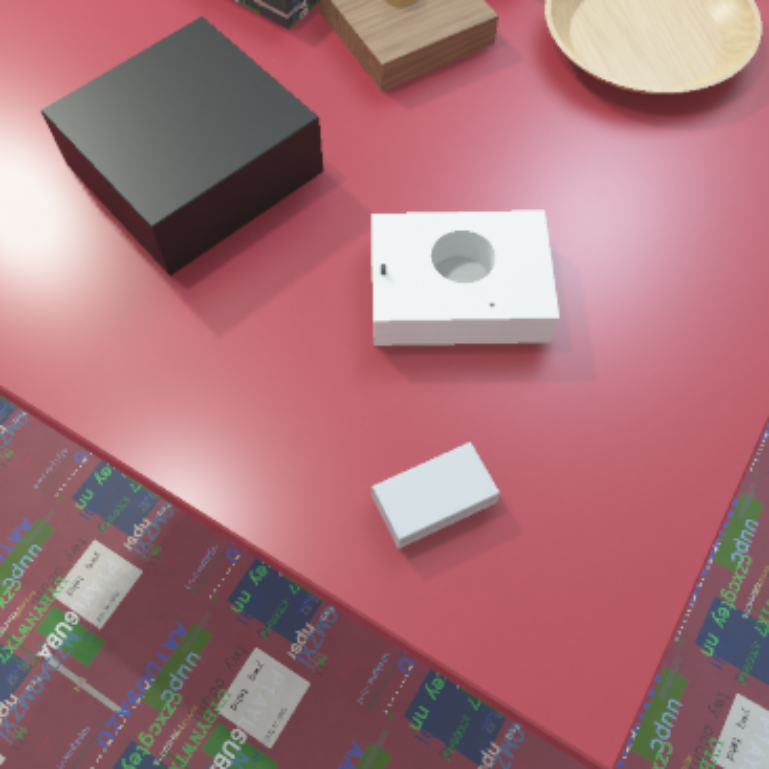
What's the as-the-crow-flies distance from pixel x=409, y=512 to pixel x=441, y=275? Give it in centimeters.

Roughly 16.8 cm

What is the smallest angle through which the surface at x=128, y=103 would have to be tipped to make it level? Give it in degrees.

Roughly 0°

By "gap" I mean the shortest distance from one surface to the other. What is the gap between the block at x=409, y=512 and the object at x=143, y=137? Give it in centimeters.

Roughly 22.8 cm

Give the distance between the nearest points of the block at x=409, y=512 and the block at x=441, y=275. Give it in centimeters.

Roughly 8.3 cm

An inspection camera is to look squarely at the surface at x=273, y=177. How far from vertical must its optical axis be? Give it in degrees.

Roughly 90°

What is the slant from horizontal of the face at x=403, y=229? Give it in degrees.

Roughly 0°

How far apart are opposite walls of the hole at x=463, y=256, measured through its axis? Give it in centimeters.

Roughly 4.5 cm

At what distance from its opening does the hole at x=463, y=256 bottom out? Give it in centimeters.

Roughly 3.2 cm

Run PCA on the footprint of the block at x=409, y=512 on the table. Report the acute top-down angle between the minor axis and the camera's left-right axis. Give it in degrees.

Roughly 63°

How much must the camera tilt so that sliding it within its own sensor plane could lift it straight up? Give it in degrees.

Roughly 63°

